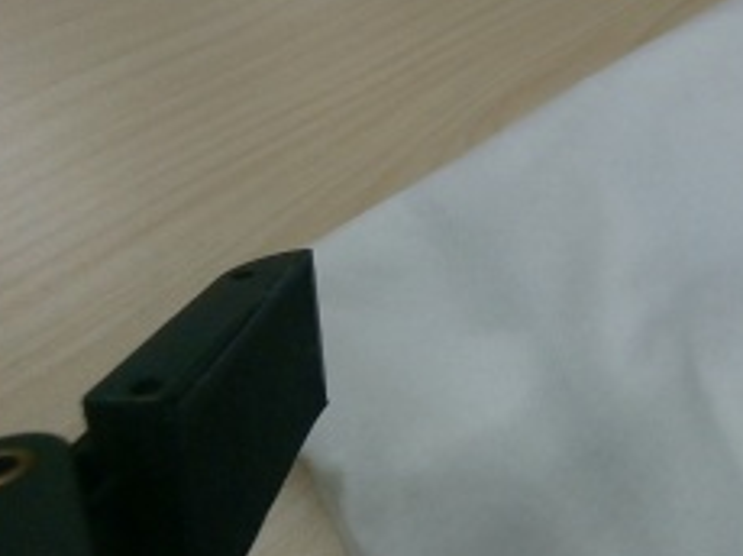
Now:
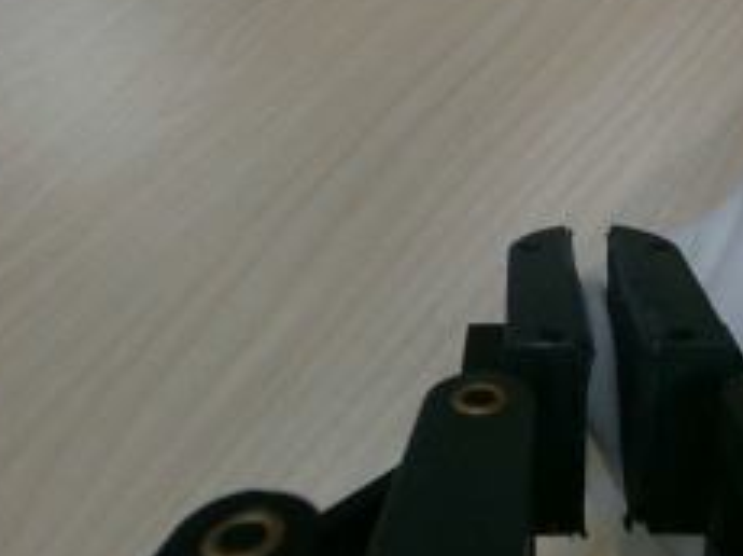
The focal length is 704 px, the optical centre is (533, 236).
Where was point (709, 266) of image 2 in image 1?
[337, 239]
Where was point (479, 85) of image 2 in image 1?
[174, 69]
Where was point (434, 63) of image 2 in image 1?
[137, 46]
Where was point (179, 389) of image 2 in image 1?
out of view
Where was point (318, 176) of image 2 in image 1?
out of view
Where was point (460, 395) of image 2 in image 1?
on the gripper
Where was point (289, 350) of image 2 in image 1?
out of view
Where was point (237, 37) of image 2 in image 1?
out of view
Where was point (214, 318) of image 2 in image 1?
out of view
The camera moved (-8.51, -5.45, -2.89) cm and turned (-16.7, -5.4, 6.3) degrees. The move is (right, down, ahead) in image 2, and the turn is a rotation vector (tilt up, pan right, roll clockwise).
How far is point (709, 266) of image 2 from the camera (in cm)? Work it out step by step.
In image 1: (337, 239)
Lens distortion: small
Corrected for the turn = (337, 239) rotated by (16.7, 5.4, -6.3) degrees = (391, 49)
Parallax in x = 391 - 709 = -318 px
Pixels from centre = 391 - 533 = -142 px
Depth = (focal length · move right - pixels from centre · move ahead) / parallax = (704 · (-8.51) - (-142) · (-2.89)) / (-318) = (-5991.04 - 410.38) / (-318) = -6401.42 / (-318) = 20.1 cm
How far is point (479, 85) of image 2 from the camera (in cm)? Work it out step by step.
In image 1: (174, 69)
Lens distortion: small
Corrected for the turn = (174, 69) rotated by (16.7, 5.4, -6.3) degrees = (192, -115)
Parallax in x = 192 - 479 = -287 px
Pixels from centre = 192 - 533 = -341 px
Depth = (focal length · move right - pixels from centre · move ahead) / parallax = (704 · (-8.51) - (-341) · (-2.89)) / (-287) = (-5991.04 - 985.49) / (-287) = -6976.53 / (-287) = 24.3 cm
